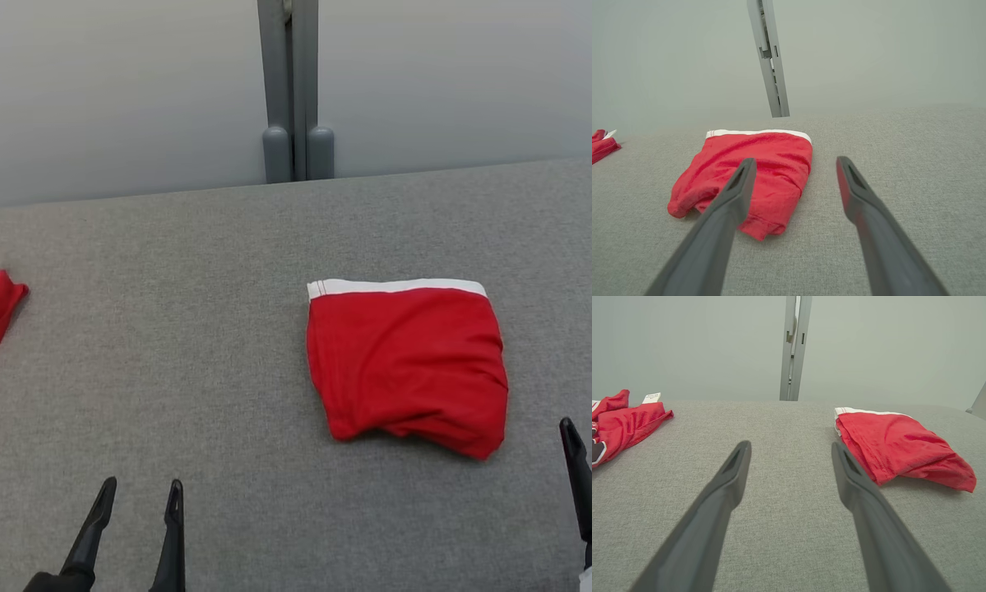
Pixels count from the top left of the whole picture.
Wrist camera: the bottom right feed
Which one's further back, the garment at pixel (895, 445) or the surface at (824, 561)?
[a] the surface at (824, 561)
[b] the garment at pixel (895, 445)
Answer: b
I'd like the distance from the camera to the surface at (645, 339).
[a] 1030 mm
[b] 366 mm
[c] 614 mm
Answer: c
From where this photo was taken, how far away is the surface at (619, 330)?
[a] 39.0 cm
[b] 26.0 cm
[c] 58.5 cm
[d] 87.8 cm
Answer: c
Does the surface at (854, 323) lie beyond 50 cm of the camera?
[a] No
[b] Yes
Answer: b
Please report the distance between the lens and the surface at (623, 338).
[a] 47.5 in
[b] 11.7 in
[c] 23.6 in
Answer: c
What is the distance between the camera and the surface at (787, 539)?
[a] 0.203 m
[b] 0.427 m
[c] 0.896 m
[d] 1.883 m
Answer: a
